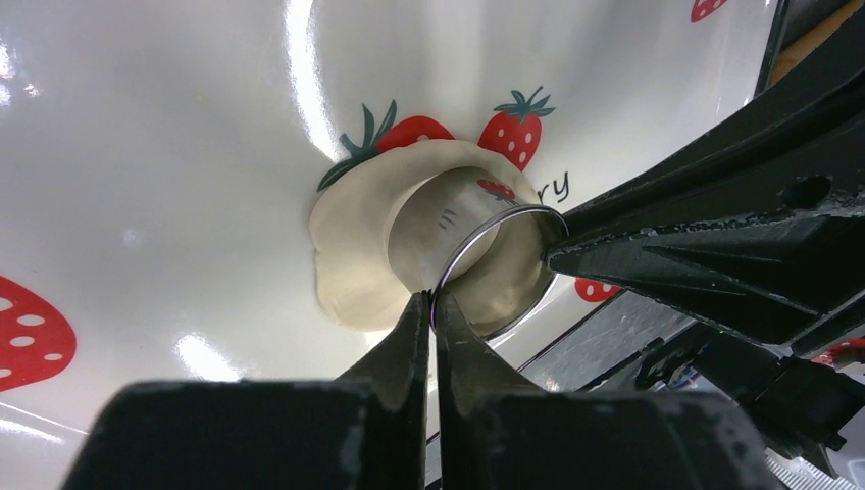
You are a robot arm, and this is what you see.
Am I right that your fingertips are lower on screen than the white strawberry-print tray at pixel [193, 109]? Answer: yes
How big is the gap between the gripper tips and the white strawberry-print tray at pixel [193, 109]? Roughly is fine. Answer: 4 in
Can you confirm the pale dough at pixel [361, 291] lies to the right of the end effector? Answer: no
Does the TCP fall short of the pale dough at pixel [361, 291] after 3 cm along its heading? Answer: no
